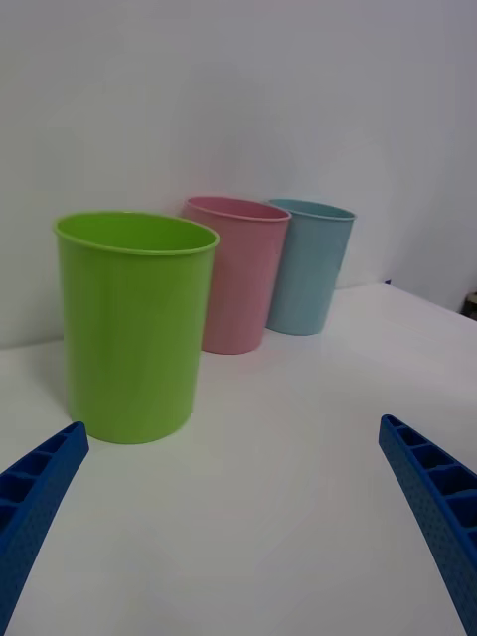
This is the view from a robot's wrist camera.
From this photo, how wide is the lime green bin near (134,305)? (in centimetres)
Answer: 14 cm
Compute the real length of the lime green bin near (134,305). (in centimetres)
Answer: 27 cm
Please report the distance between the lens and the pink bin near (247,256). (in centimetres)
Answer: 57 cm
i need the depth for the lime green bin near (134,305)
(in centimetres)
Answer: 36 cm
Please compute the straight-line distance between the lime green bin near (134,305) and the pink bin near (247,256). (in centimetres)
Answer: 25 cm
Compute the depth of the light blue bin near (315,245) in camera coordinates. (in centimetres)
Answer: 65 cm
